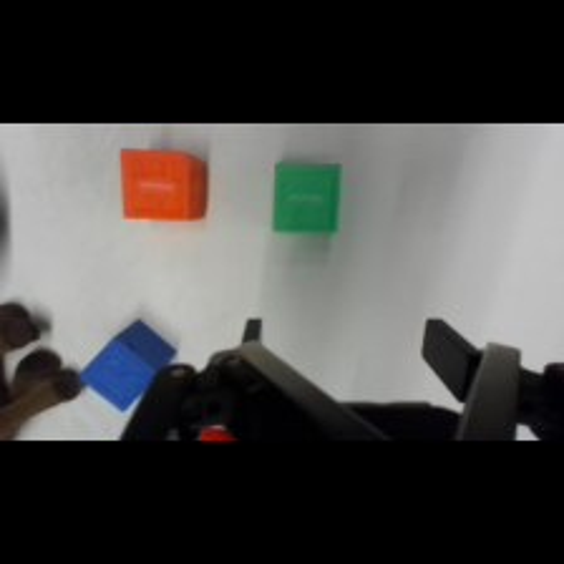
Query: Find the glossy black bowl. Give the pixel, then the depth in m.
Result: I don't see the glossy black bowl anywhere in the frame.
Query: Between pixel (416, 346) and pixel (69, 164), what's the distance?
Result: As the crow flies, pixel (416, 346) to pixel (69, 164) is 0.395 m.
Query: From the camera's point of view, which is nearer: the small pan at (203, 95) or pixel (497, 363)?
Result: I can't tell, because I don't see any small pan.
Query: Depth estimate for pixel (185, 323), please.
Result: Pixel (185, 323) lies at roughly 0.323 m from the camera.
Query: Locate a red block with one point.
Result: (162, 185)
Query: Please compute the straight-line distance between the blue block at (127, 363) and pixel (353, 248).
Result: Between the blue block at (127, 363) and pixel (353, 248), the distance is 0.245 m.
